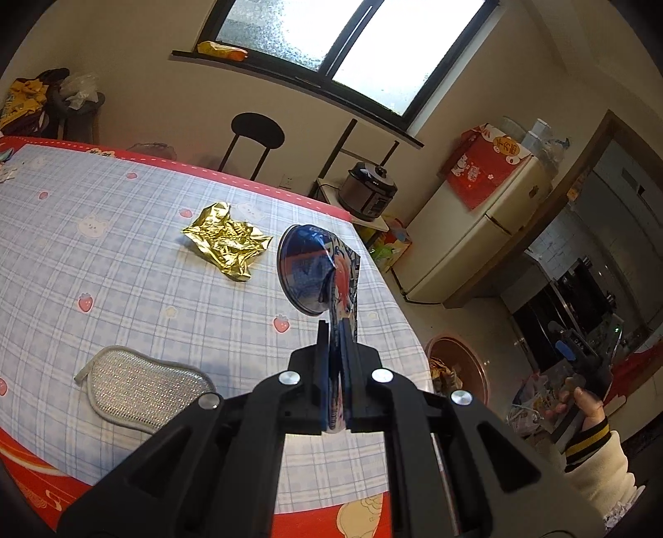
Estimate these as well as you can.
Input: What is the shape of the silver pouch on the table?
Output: It is elongated with rounded ends.
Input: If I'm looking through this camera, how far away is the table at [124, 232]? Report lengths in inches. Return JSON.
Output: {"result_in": 12.3}
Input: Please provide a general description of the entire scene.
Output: A black gripper is positioned over a table covered with a plaid cloth, holding a flat item with a patterned surface. A crumpled piece of gold material and a sparkling silver pouch lie on the table. In the background are a window, a black chair, an electric cooker, a white refrigerator and a doorway, while a person's hand holds a dark device at the right.
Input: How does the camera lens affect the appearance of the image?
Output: The wide-angle lens makes the room appear curved and tilted.
